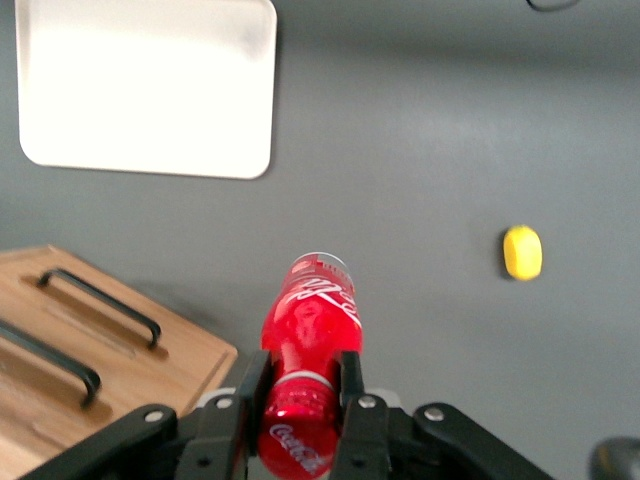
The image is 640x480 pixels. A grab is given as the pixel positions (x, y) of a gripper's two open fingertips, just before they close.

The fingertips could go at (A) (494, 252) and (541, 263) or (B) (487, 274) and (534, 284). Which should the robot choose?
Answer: A

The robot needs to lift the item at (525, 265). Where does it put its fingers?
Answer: [[515, 279], [520, 223]]

